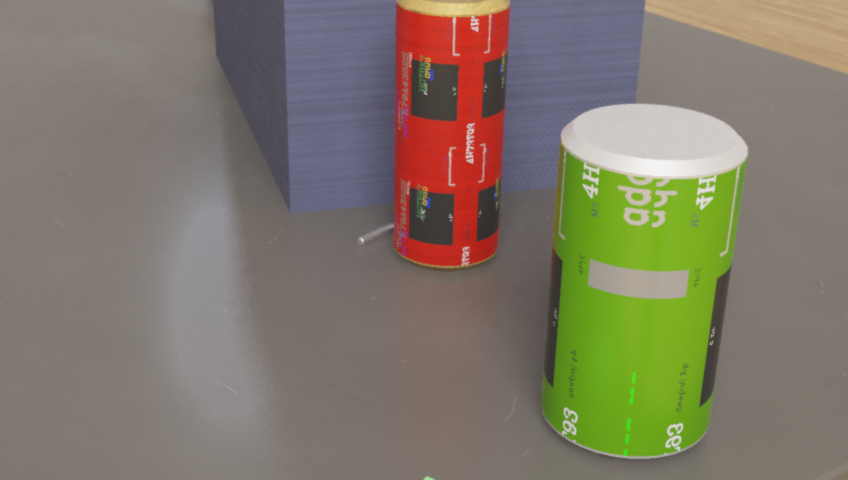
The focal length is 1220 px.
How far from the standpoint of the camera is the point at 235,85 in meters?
0.827

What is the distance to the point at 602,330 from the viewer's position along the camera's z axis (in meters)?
0.436

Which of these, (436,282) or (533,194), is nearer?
(436,282)

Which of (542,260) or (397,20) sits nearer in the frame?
(397,20)

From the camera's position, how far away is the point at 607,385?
444 mm

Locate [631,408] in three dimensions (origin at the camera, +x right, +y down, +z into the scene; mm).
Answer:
(76, 62, 445)

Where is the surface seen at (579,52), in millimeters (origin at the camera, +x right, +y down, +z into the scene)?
(85, -103, 668)

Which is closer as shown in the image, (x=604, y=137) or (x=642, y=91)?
(x=604, y=137)

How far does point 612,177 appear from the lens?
0.411 m

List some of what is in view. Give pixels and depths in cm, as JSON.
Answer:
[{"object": "can", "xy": [640, 277], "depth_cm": 42.2}]

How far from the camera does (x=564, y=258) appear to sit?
1.445 feet

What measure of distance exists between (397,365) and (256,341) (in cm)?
6.5

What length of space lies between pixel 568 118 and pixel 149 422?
0.313 meters

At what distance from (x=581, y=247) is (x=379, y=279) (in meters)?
0.179

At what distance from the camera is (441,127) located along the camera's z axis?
1.849 feet

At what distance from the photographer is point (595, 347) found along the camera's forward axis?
1.444 feet

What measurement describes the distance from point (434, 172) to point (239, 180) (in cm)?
16.8

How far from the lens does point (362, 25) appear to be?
626 mm
